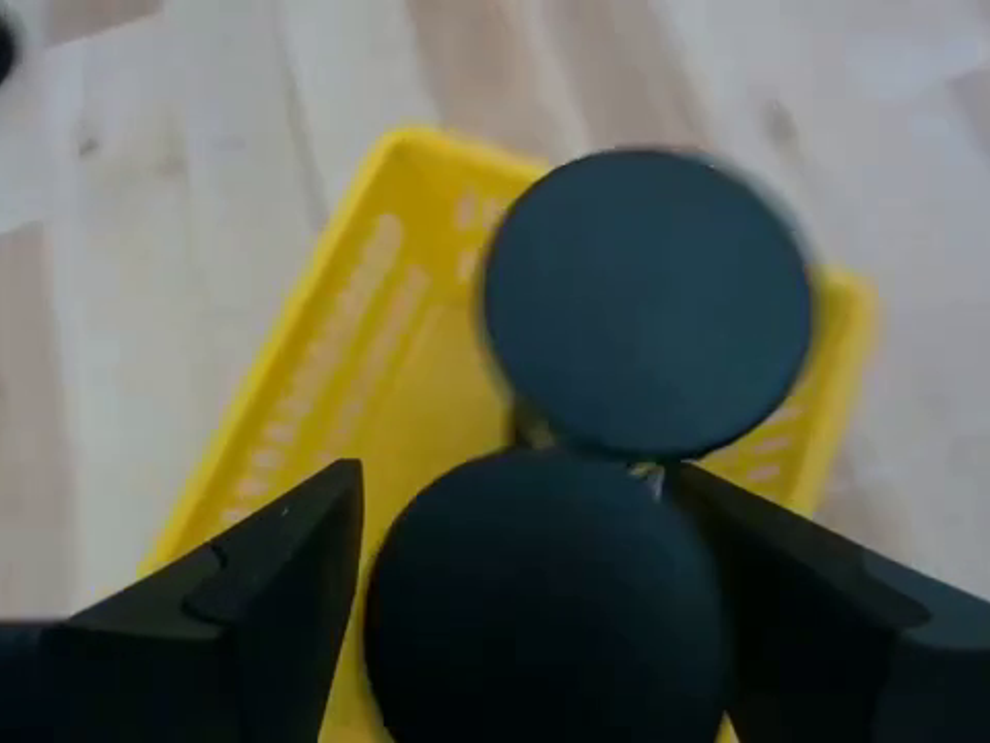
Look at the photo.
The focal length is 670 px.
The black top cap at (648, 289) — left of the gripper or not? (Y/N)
N
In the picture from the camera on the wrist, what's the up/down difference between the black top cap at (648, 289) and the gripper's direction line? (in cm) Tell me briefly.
Around 3.4 centimetres up, I think.
